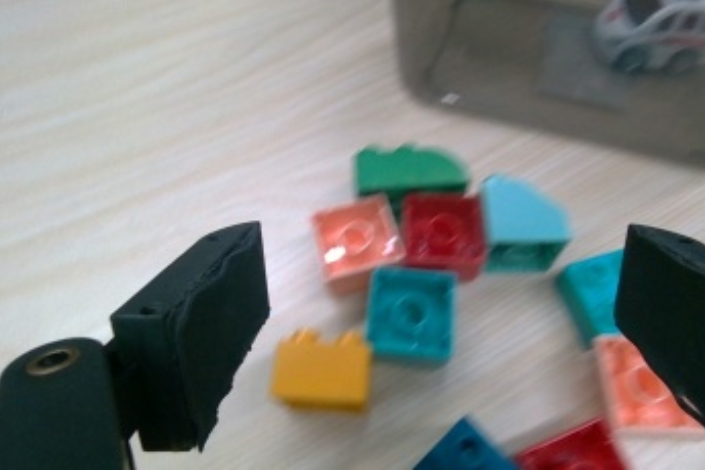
<question>Tell me how wide the teal brick near <411, 313> is. (Unit: cm) Just the number.</question>
<answer>3.2</answer>
<question>the depth at the red brick near <444, 233> (cm)? Just the number.</question>
<answer>18.6</answer>
<question>Of the yellow brick near <323, 368> and the green brick near <409, 172>, which is a longer way from the camera?</question>
<answer>green brick</answer>
